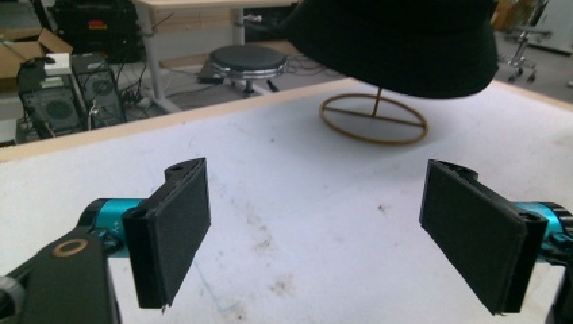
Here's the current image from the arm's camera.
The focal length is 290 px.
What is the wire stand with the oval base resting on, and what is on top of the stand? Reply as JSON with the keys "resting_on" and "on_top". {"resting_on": "white table", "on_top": "black hat"}
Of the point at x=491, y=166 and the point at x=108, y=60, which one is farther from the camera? Probably the point at x=108, y=60.
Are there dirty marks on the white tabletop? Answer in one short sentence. Yes, the white tabletop has some dirty marks on it.
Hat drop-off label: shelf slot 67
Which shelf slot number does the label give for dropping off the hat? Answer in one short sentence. The label gives shelf slot 67.
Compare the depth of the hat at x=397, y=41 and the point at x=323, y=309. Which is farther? The more distant is the hat at x=397, y=41.
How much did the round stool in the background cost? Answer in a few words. Can't tell from the photo.
